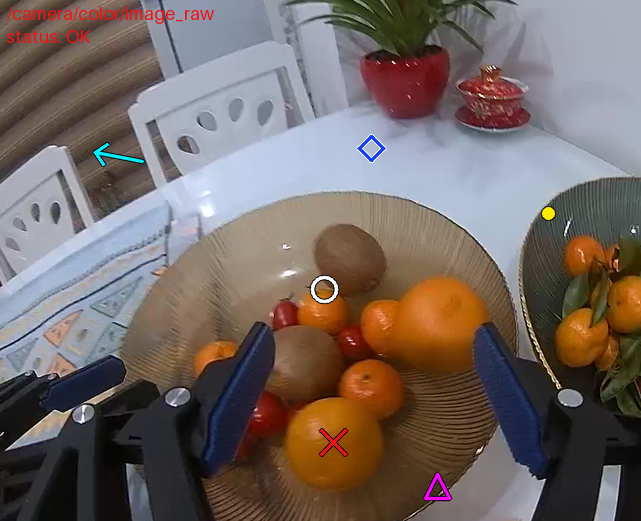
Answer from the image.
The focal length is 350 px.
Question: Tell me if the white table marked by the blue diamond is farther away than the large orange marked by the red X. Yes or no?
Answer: Yes.

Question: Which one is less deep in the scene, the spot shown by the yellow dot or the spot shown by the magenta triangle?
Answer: spot shown by the magenta triangle

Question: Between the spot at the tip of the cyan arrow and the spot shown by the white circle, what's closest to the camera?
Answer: spot shown by the white circle

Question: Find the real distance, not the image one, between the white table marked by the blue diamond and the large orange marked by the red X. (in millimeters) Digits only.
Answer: 438

